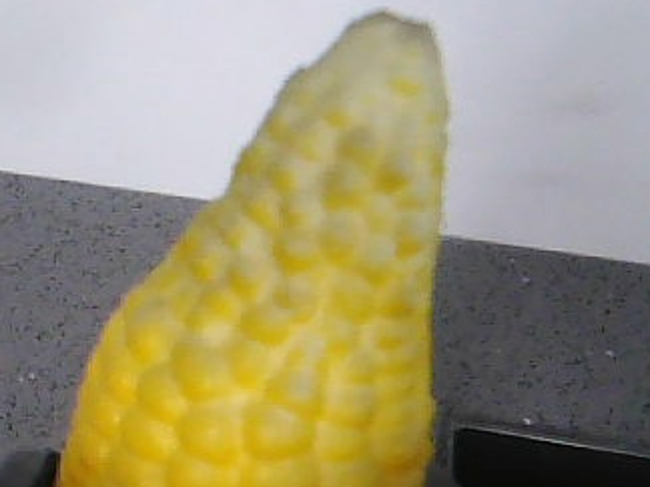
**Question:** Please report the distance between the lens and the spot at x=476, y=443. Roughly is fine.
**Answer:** Its depth is about 0.46m.

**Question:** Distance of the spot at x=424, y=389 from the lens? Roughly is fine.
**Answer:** 0.10m or so.

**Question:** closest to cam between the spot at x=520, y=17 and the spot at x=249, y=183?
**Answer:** I'd say the spot at x=249, y=183.

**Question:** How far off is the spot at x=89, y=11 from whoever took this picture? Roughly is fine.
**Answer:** Roughly 0.44m.

